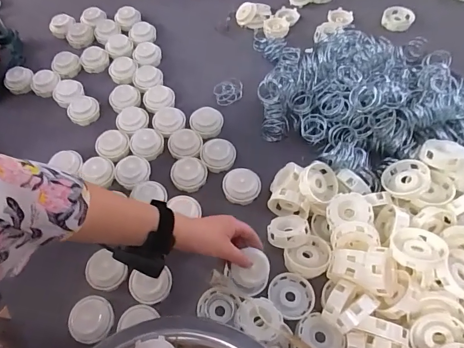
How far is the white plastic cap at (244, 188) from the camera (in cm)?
59.9
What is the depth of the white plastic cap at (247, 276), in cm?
50.2
